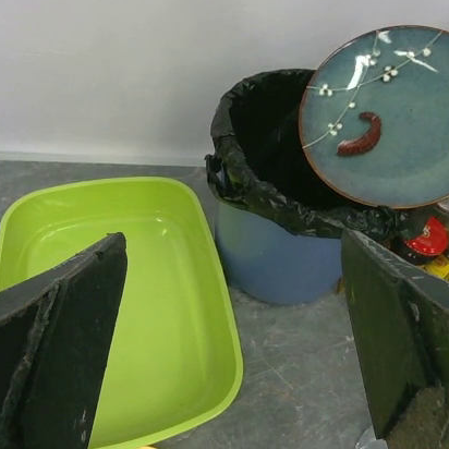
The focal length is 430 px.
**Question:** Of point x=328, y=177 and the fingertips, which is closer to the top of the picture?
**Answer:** Point x=328, y=177.

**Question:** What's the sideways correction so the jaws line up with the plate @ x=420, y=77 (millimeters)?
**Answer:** Right: 205 mm.

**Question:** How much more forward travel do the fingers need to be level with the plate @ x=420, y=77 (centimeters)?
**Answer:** Roughly 31.6 cm.

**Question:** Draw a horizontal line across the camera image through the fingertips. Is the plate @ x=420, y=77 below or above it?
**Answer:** Above.

